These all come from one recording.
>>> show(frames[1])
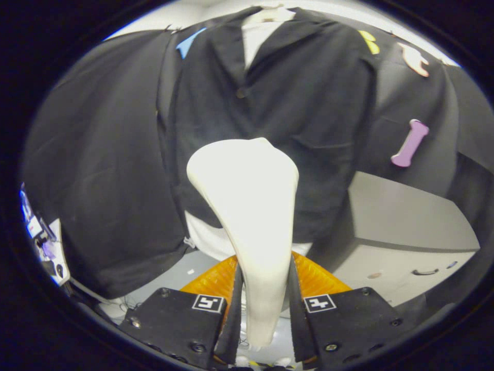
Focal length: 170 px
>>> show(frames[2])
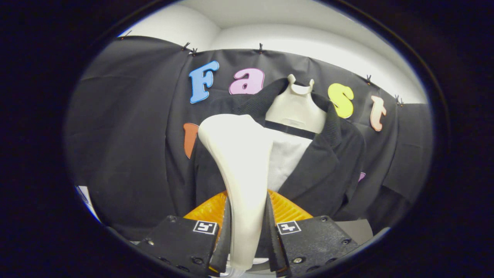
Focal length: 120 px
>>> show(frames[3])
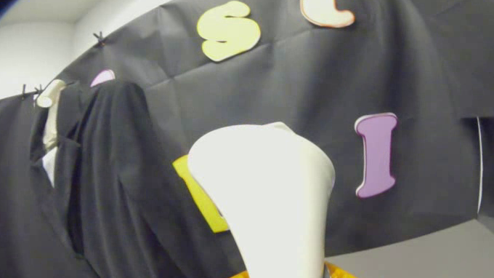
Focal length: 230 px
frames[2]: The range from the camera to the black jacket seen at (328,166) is 18.8cm.
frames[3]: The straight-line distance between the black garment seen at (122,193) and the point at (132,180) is 2.6cm.
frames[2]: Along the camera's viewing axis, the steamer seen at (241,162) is 12.7cm out.
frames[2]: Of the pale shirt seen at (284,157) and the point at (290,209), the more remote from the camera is the pale shirt seen at (284,157).
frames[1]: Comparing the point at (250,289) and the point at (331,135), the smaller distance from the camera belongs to the point at (250,289).
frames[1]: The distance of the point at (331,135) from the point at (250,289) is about 23.6cm.
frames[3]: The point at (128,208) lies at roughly 30.0cm from the camera.
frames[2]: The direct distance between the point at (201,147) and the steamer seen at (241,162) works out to 14.9cm.
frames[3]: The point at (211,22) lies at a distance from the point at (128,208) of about 73.9cm.
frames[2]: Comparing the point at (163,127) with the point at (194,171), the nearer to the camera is the point at (194,171).
